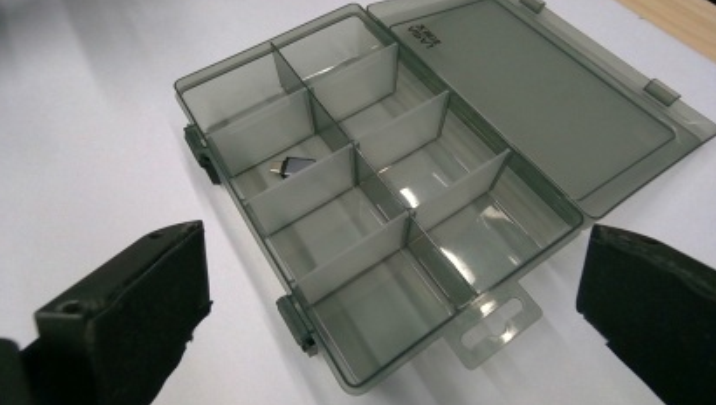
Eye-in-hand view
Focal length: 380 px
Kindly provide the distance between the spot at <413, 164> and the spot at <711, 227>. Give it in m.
0.170 metres
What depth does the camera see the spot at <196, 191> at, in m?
0.236 metres
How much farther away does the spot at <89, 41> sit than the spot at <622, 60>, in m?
0.043 metres
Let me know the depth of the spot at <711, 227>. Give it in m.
0.213 metres
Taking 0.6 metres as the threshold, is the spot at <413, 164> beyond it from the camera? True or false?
false
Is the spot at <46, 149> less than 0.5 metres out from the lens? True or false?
true
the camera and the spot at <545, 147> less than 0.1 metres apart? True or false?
false
